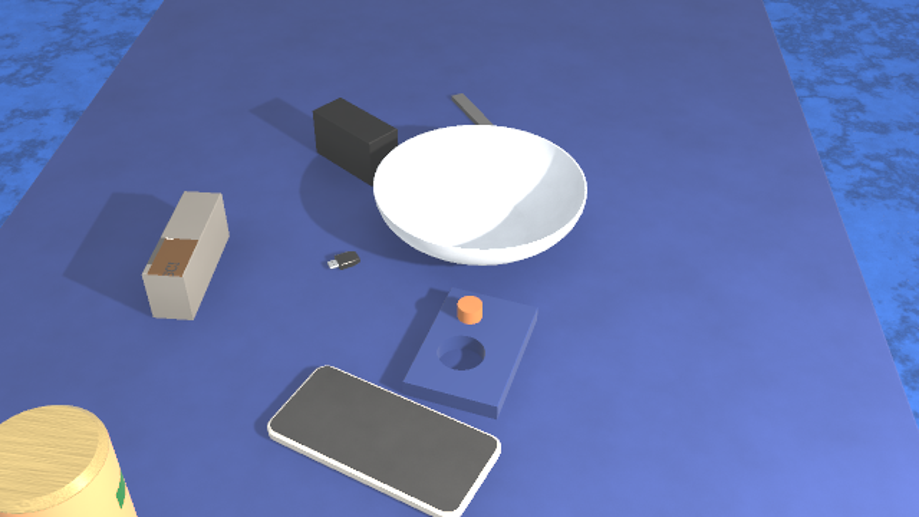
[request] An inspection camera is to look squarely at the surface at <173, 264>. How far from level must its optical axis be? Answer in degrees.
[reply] 90°
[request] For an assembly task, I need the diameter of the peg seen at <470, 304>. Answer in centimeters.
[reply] 1.8cm
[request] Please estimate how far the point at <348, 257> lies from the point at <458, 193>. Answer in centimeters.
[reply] 12.6cm
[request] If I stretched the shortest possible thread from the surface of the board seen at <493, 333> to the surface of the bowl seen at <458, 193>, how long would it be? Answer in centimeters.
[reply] 1.9cm
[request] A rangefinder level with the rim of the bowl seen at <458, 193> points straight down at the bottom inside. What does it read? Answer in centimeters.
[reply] 4.4cm
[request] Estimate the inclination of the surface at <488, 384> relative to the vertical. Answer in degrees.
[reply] 90°
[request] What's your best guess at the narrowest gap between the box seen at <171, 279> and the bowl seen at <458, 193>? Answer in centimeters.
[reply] 12.0cm
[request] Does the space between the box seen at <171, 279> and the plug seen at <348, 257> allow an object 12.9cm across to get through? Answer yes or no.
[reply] no
